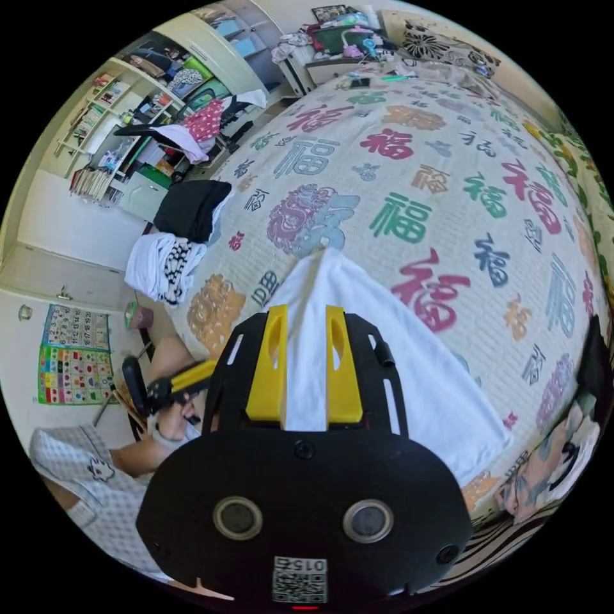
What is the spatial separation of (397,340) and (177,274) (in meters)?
0.440

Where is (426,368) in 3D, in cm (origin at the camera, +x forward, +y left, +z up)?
(19.1, -15.1, -7.0)

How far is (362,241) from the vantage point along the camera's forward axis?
0.775ft

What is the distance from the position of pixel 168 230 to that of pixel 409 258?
517mm

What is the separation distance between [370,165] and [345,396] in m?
0.356

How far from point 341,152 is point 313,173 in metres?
0.077

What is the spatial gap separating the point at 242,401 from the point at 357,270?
0.220 meters

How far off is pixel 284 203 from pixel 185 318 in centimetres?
33.0

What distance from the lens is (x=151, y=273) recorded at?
0.923 feet

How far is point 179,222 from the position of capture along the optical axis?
1.083 feet

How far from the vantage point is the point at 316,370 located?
24.5cm

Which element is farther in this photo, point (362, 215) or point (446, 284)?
point (362, 215)

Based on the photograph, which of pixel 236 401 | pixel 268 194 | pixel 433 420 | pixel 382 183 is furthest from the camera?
pixel 268 194

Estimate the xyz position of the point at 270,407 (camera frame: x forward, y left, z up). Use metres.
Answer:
(0.061, 0.014, -0.036)

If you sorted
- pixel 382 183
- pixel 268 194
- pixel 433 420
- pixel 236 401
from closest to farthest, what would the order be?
1. pixel 236 401
2. pixel 433 420
3. pixel 382 183
4. pixel 268 194

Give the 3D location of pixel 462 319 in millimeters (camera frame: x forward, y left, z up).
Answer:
(177, -198, -8)

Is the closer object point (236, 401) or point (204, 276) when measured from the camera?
point (236, 401)

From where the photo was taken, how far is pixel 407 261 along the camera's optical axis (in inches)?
8.21

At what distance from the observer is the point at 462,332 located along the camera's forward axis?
175mm

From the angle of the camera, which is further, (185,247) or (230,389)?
(185,247)

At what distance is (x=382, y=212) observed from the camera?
228 millimetres

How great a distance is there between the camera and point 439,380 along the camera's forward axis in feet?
0.597

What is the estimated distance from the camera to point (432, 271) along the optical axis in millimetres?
195
